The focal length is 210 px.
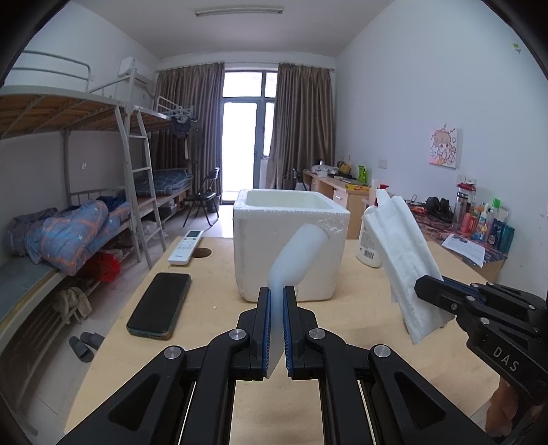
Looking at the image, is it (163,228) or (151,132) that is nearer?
(163,228)

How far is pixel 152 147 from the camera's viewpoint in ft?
10.402

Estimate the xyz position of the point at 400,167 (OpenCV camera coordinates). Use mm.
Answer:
(1192, -675, 1673)

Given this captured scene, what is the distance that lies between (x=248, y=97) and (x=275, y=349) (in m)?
4.070

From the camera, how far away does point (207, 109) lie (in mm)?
3033

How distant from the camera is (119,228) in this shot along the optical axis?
1404mm

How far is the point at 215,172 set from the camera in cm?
265.9

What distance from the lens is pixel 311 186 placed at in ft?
9.714

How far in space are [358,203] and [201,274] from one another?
163.4 centimetres

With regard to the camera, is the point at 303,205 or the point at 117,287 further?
the point at 117,287

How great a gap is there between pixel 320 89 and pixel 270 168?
1.774m

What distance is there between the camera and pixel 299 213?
29.2 cm

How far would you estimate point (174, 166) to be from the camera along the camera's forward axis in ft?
10.990

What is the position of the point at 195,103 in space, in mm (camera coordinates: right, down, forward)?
(-1412, -2372, 2948)

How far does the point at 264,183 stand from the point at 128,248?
2.613m

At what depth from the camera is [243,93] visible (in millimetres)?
3149

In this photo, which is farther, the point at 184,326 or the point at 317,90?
the point at 317,90

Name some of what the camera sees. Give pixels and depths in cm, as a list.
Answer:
- white foam box (262,239): 30.2 cm
- wooden table (206,308): 32.3 cm
